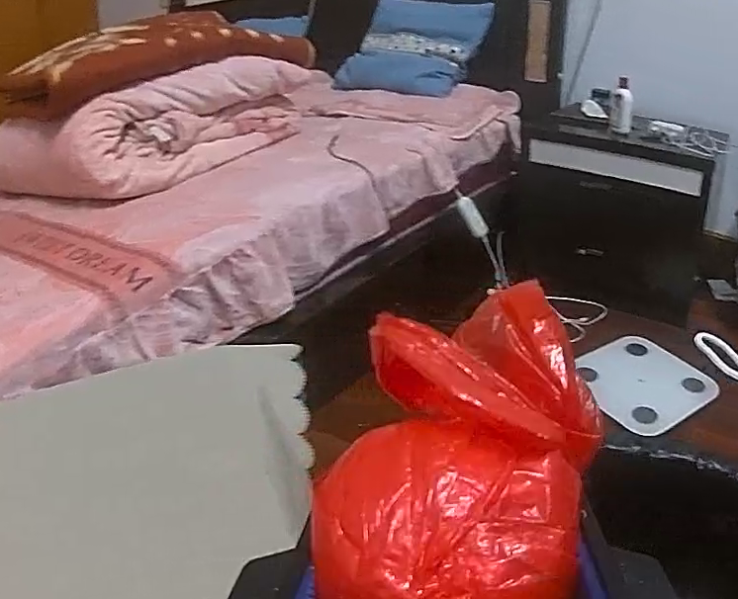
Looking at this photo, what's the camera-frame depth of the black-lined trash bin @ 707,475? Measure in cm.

34.8 centimeters

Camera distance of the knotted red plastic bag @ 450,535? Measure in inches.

3.3 inches

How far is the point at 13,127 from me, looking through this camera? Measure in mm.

1252 millimeters

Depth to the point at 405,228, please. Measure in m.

1.369 meters

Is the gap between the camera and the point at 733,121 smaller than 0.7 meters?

no

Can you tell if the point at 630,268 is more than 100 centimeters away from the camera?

yes

